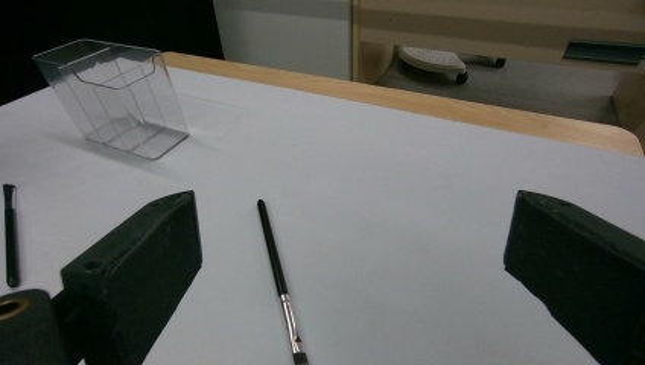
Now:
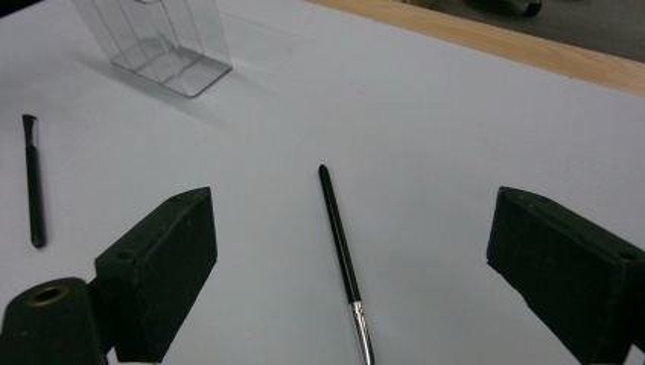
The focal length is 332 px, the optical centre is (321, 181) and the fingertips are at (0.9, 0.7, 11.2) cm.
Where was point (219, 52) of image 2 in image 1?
[178, 124]
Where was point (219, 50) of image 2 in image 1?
[178, 122]
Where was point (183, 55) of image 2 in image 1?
[147, 128]
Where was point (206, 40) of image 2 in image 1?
[167, 115]
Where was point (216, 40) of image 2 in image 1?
[175, 115]
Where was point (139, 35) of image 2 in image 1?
[111, 115]
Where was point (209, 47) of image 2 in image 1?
[169, 121]
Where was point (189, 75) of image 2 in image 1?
[152, 143]
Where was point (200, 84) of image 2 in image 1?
[161, 149]
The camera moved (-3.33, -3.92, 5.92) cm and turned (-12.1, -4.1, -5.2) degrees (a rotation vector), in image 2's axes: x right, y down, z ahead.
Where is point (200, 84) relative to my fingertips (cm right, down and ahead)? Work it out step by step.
Same point in image 1: (161, 149)
Lens distortion: small
With the camera's turn undone = (161, 149) rotated by (12.1, 4.1, 5.2) degrees = (189, 64)
Parallax in y = 64 - 84 = -20 px
Pixels from centre = 64 - 181 = -117 px
Depth = (focal length * move down - pixels from centre * move ahead) / parallax = (332 * (-3.92) - (-117) * 5.92) / (-20) = (-1301.44 - (-692.64)) / (-20) = -608.8 / (-20) = 30.4 cm
Right of the camera ≈ -11.2 cm
Down from the camera ≈ -9.0 cm
From the fingertips = (right, down, depth) - fingertips = (-11.2, -9.0, 30.4) - (0.9, 0.7, 11.2) = (-12.1, -9.7, 19.2) cm
Would closing now pinch that exact spot? no
